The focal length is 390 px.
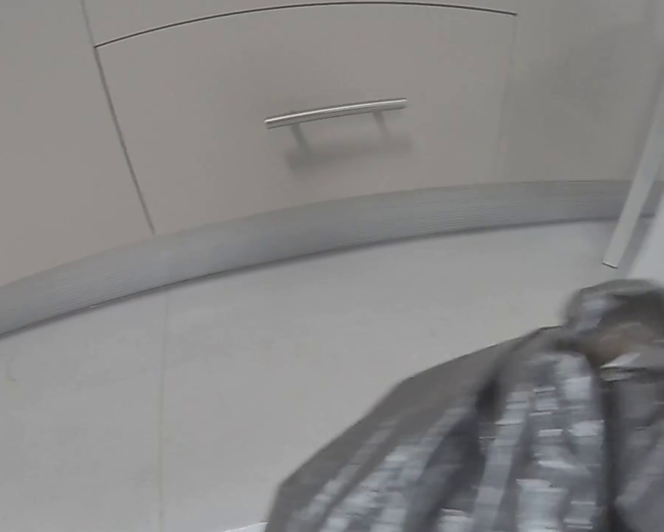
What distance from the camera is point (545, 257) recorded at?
1.905ft

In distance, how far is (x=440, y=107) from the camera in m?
0.464

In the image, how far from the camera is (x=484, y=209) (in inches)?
24.51

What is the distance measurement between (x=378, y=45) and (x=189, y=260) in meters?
0.368

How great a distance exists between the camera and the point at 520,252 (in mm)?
592

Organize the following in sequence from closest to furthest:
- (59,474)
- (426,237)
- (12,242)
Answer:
(59,474), (12,242), (426,237)

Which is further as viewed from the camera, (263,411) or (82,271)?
(82,271)

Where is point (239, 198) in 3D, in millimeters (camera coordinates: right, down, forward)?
(-110, -83, 466)

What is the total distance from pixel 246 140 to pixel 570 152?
46.3 cm

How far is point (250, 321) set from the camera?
48.4 cm

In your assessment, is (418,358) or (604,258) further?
(604,258)

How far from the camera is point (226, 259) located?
1.862ft

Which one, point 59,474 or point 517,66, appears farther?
point 517,66

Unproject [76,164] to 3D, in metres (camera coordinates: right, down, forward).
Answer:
(-0.275, -0.125, 0.387)

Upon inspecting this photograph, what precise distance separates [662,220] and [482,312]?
27.8cm

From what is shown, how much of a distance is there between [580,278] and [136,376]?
0.639 m

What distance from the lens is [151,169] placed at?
41.8cm

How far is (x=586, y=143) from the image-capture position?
1.747 feet

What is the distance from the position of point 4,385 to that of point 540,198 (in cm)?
88.0

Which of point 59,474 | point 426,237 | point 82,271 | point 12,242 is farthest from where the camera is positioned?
point 426,237

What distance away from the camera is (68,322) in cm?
51.7

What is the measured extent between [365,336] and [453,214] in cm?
28.7

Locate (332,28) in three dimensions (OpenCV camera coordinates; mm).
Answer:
(-1, -250, 390)
